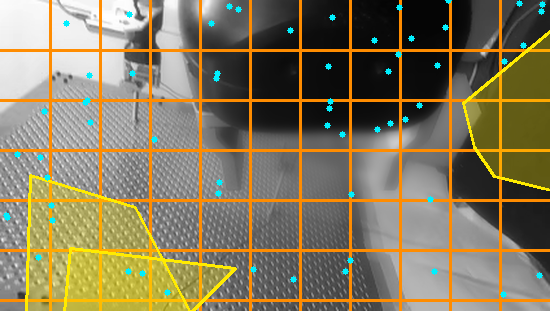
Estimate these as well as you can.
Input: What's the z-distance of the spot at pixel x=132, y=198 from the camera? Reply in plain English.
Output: It's 726 mm away.
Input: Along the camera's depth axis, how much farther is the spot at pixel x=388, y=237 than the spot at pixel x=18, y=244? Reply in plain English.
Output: Something like 252 mm.
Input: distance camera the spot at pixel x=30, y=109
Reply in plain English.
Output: That's 873 mm.
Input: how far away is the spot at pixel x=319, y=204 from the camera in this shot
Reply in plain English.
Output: About 864 mm.
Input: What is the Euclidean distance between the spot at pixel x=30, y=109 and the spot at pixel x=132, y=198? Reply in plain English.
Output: 367 mm or so.
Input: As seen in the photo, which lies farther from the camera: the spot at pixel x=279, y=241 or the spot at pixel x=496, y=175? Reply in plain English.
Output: The farther one is the spot at pixel x=496, y=175.
